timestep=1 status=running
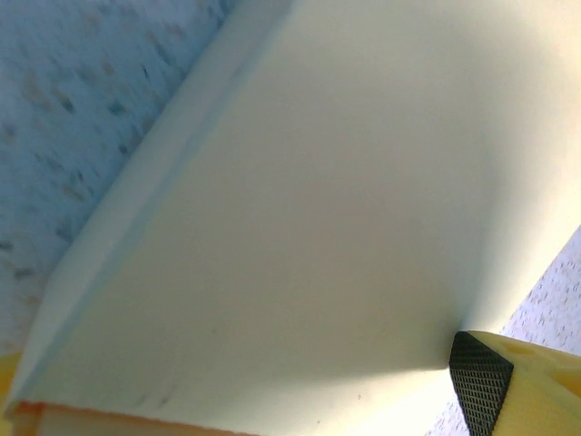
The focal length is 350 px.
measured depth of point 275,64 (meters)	0.077
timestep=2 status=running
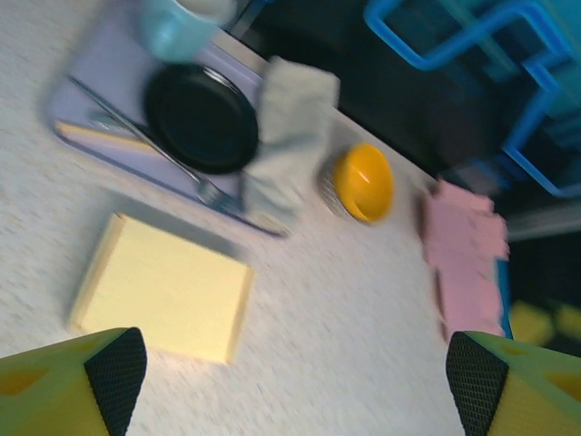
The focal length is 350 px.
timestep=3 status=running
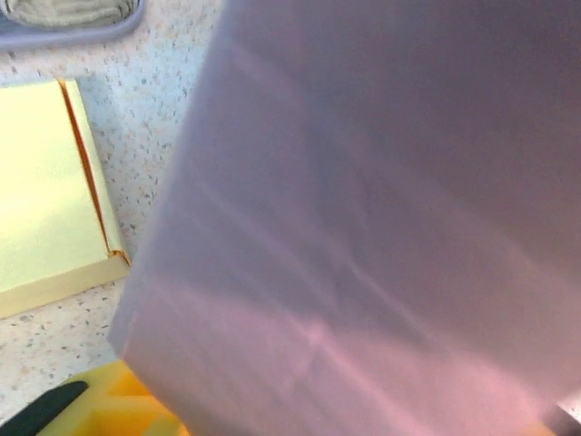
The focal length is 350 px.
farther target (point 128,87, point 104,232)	point 128,87
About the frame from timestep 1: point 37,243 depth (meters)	0.077
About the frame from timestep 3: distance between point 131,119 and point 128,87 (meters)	0.025
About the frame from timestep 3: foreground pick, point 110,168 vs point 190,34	point 110,168
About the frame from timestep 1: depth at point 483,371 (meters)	0.078
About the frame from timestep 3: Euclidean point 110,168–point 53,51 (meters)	0.092
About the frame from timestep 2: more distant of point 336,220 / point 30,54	point 336,220
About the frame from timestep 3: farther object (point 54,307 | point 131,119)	point 131,119
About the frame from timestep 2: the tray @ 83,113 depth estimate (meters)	0.358
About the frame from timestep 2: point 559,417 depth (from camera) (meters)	0.056
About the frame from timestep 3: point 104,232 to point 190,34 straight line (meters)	0.174
